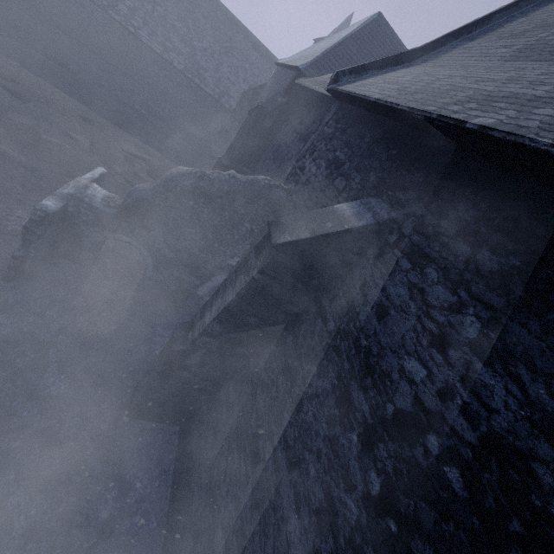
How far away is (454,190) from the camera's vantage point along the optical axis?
2.91 metres

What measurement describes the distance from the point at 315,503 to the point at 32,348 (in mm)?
5737

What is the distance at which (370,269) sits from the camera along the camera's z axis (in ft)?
11.1

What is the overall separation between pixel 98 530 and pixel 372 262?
5.61 metres

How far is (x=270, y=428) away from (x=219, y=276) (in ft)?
15.8

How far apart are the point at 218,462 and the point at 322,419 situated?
225cm

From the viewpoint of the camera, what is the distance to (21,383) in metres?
4.81

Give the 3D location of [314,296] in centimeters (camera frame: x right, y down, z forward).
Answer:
(55, 29, 405)

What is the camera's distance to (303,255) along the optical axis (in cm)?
354

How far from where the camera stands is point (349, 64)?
13.9 metres

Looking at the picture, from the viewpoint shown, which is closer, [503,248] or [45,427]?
[503,248]

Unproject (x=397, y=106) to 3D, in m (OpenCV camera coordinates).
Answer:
(1.59, -2.24, 3.65)

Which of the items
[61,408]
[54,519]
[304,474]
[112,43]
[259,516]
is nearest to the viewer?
[304,474]

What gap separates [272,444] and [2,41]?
21.1 meters

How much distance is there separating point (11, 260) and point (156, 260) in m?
2.80

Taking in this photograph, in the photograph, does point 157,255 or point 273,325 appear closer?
point 273,325

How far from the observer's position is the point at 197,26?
24.5 meters

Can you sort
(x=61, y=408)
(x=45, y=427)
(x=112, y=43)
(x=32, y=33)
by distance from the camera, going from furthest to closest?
(x=112, y=43) → (x=32, y=33) → (x=61, y=408) → (x=45, y=427)

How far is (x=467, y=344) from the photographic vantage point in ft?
7.18

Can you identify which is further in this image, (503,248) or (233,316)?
(233,316)

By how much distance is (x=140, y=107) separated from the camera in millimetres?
19281

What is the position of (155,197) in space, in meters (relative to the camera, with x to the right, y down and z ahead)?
(-2.81, -1.83, 6.40)

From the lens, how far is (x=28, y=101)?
1111 centimetres
